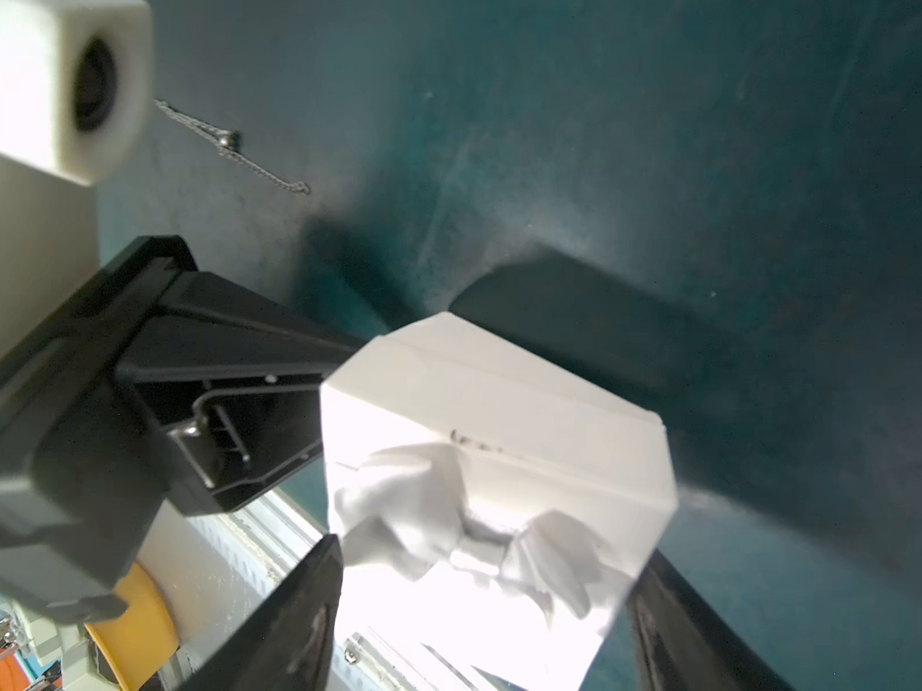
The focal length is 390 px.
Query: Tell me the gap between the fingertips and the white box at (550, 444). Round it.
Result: 0.04 meters
